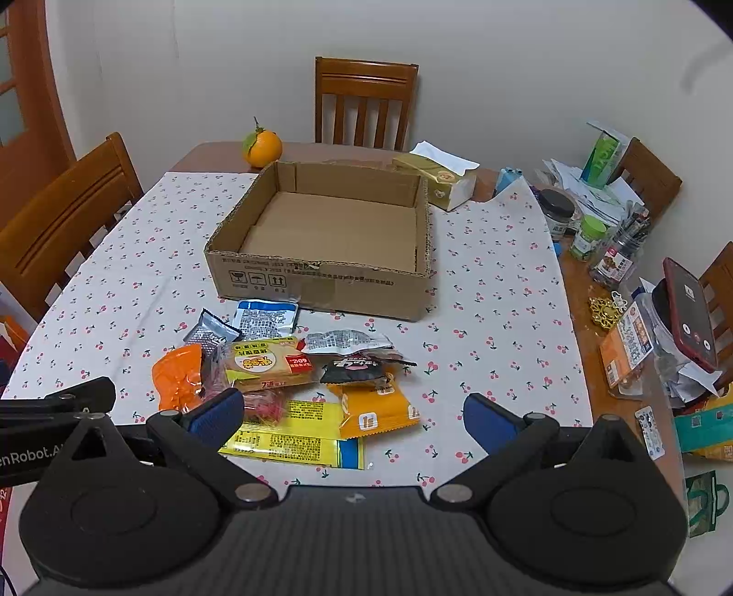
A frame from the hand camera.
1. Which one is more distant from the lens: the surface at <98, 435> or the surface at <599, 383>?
surface at <599, 383>
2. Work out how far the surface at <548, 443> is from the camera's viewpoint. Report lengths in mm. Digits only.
73
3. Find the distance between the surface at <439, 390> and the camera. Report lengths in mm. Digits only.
348
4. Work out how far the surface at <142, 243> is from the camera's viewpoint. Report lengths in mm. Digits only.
477
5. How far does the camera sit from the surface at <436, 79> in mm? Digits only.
1056
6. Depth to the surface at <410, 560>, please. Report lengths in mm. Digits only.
40
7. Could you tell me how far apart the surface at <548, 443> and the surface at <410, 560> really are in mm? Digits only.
53
